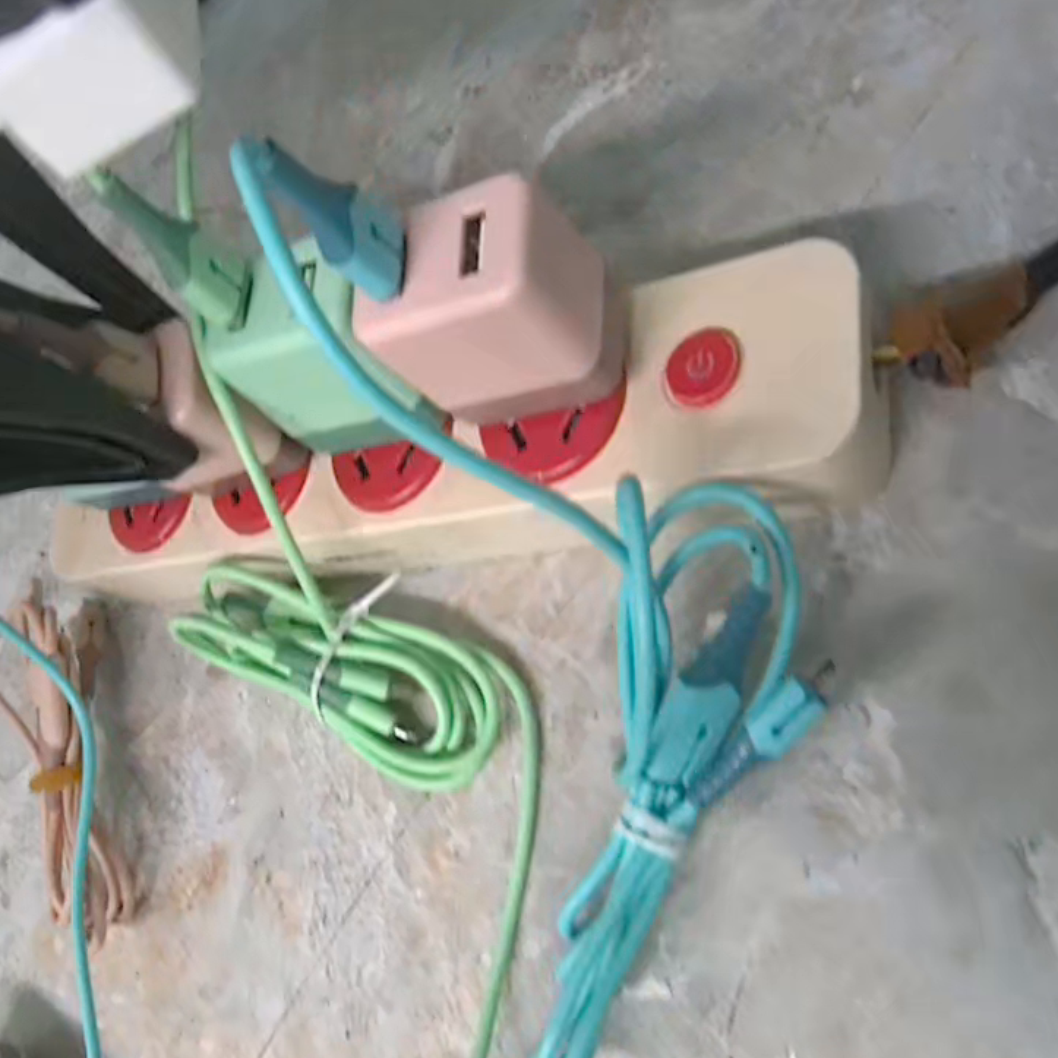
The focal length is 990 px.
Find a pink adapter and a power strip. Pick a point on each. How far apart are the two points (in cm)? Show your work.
Pink adapter: at (501, 329), depth ≈ 19.0 cm
Power strip: at (754, 403), depth ≈ 20.2 cm
Gap across the image ≈ 5.4 cm
Depth gap = 20.2 - 19.0 = 1.2 cm
Total distance = √(gap across the image² + depth gap²) = √(5.4² + 1.2²) = 5.5 cm
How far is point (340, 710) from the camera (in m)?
0.26
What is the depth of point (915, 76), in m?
0.22
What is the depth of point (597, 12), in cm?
27.4
